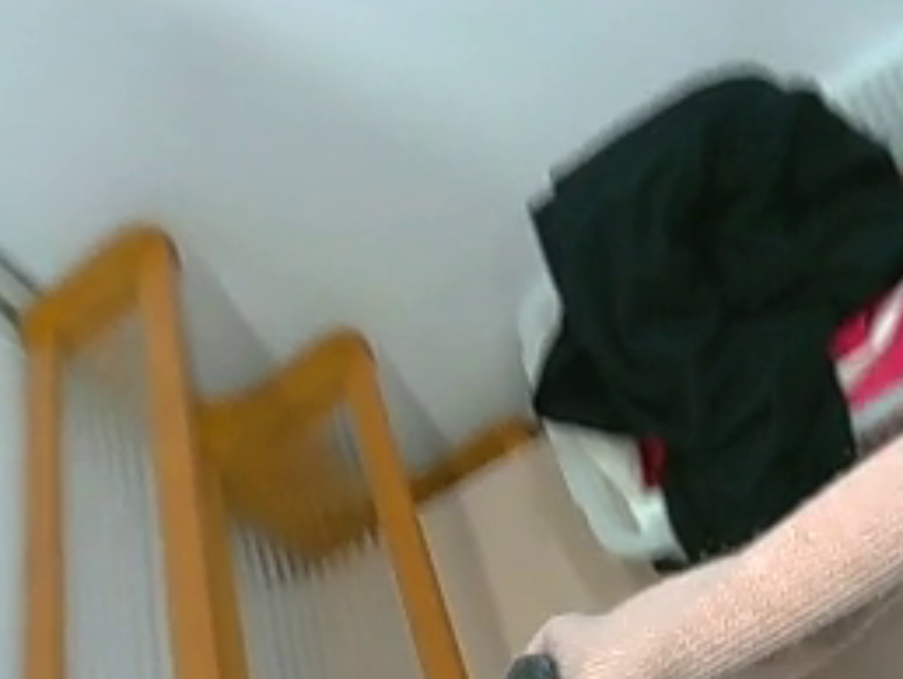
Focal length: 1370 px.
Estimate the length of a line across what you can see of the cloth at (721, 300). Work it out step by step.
Real size: about 21.2 cm
Endpoints: (600, 425), (874, 145)
Apparent size = sqrt((874 - 600)^2 + (425 - 145)^2) = 392 px
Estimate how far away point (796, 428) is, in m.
0.659
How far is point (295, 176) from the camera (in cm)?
81.8
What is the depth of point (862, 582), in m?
0.118
